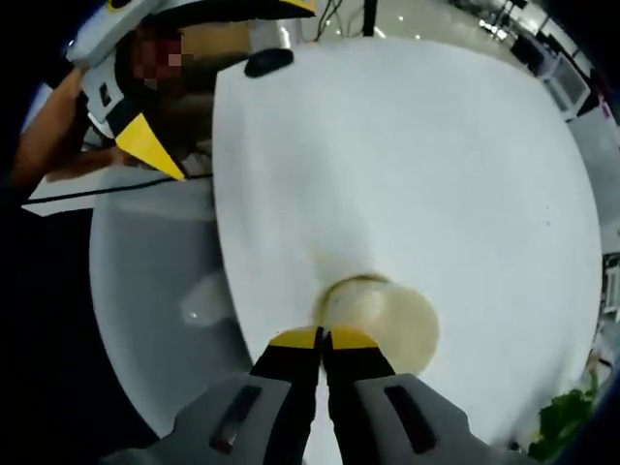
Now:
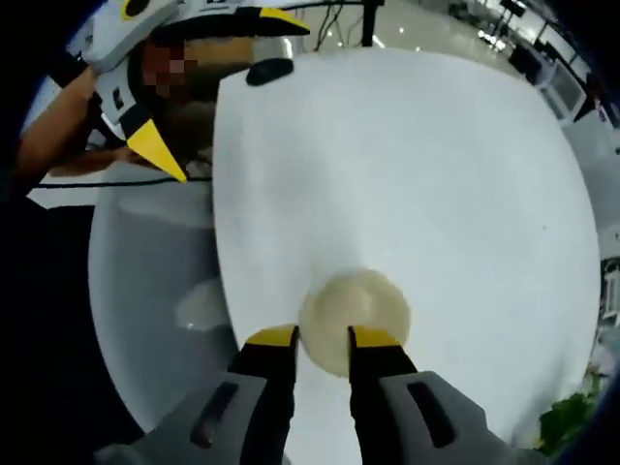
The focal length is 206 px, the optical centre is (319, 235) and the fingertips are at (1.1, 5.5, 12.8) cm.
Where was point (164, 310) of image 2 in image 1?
[168, 307]
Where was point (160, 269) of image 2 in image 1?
[163, 267]
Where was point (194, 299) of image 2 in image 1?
[199, 294]
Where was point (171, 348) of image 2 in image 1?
[178, 345]
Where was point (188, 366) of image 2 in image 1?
[196, 362]
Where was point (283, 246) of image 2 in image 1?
[289, 243]
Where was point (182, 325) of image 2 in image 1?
[187, 320]
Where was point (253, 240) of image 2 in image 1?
[258, 236]
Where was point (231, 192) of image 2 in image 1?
[233, 186]
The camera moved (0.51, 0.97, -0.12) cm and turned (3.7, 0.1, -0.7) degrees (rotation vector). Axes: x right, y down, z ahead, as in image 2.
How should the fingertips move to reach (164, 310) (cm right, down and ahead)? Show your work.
Match in image 1: (168, 307)
Lens distortion: too large to triangulate
Depth by eye ~ 19.9 cm
Right of the camera ~ -20.4 cm
Down from the camera ~ 9.8 cm
Offset = (right, down, depth) - fingertips = (-20.4, 9.8, 19.9) - (1.1, 5.5, 12.8) = (-21.5, 4.3, 7.1) cm
Between the fingers? no
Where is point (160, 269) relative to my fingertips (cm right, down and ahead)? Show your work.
Match in image 1: (163, 267)
Lens distortion: too large to triangulate
Depth by eye ~ 20.9 cm
Right of the camera ~ -21.1 cm
Down from the camera ~ 4.5 cm
Offset = (right, down, depth) - fingertips = (-21.1, 4.5, 20.9) - (1.1, 5.5, 12.8) = (-22.2, -1.0, 8.1) cm
Between the fingers? no
